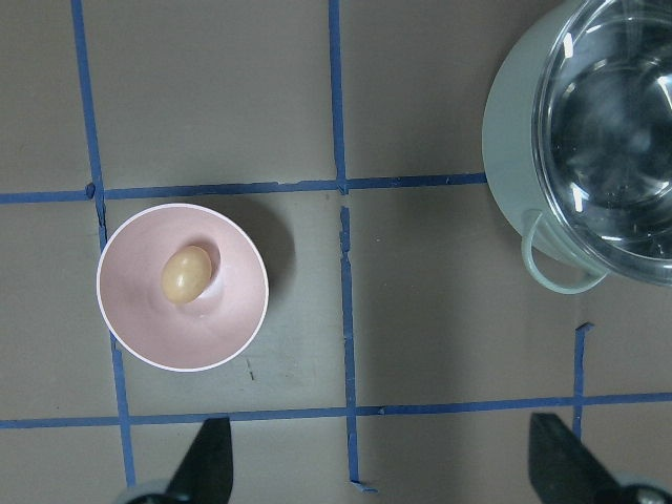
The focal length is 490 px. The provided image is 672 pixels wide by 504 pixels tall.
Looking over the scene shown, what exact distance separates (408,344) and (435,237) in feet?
0.373

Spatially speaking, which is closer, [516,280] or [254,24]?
[254,24]

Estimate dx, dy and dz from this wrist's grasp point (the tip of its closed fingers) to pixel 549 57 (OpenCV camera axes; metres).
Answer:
(0.131, -0.192, 0.171)

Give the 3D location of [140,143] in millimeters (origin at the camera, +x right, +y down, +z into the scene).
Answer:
(-192, -107, 470)

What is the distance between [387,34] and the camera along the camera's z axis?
1.491 ft

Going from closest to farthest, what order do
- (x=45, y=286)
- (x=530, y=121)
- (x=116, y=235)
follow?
(x=530, y=121)
(x=116, y=235)
(x=45, y=286)

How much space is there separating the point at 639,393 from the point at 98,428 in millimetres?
573

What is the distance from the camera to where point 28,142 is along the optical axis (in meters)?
0.468

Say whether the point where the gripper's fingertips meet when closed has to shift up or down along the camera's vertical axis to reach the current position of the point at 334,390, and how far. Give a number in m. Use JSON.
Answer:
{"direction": "down", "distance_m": 0.085}

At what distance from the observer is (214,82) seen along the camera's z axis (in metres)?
0.461

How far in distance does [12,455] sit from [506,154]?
582mm

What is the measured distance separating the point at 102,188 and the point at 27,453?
298 mm

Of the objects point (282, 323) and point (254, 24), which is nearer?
point (254, 24)

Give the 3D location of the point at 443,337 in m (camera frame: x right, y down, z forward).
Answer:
(0.108, 0.086, 0.501)

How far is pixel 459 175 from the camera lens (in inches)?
18.71

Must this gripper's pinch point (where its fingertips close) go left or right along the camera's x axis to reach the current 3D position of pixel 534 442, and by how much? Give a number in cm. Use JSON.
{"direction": "right", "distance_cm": 4.5}

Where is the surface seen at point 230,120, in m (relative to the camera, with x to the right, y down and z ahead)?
(-0.104, -0.128, 0.467)

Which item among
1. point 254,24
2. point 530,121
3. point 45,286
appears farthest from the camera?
point 45,286

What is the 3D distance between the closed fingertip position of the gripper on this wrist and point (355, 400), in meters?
0.364

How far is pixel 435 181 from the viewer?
0.476m

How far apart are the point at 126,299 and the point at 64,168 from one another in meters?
0.146

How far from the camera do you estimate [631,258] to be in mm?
355

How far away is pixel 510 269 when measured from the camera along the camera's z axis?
1.608ft

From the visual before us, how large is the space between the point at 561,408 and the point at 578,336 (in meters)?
0.081

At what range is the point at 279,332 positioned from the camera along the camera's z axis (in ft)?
1.640

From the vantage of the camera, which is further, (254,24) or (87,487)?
(87,487)

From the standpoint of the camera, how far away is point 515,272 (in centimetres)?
49.1
